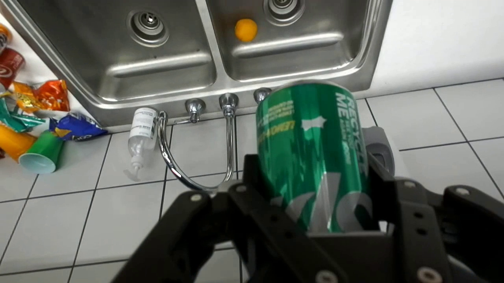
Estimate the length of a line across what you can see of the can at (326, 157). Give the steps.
True span ≈ 5.2 cm
Endpoints: (260, 163), (366, 154)
Apparent span = √((366 − 260)² + (163 − 154)²) = 106 px
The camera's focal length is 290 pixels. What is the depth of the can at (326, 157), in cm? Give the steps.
Distance = focal length × true span ÷ apparent span = 290 × 5.2 ÷ 106 = 14.2 cm
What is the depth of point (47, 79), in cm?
74.3
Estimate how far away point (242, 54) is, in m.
0.84
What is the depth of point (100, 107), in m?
0.83
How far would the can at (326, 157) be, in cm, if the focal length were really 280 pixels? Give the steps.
Distance = focal length × true span ÷ apparent span = 280 × 5.2 ÷ 106 = 13.7 cm
